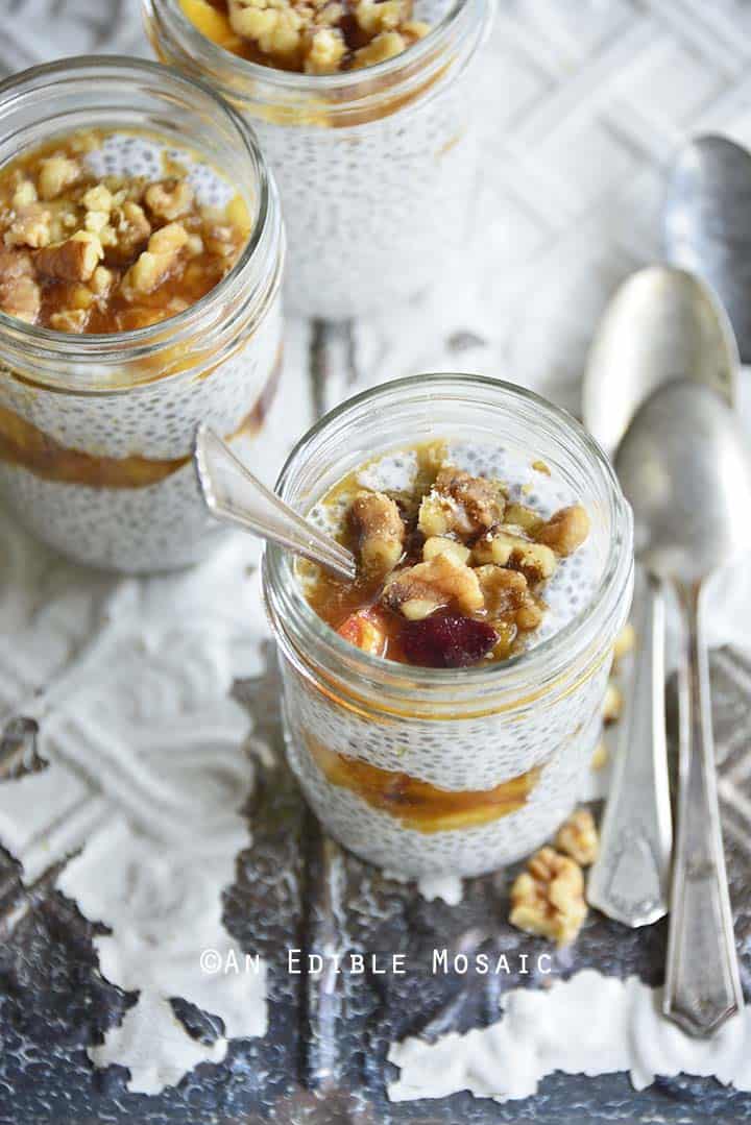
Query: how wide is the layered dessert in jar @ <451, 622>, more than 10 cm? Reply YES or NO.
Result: NO
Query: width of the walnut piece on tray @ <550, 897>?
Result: 1.6 cm
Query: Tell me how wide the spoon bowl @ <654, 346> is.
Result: 3.8 cm
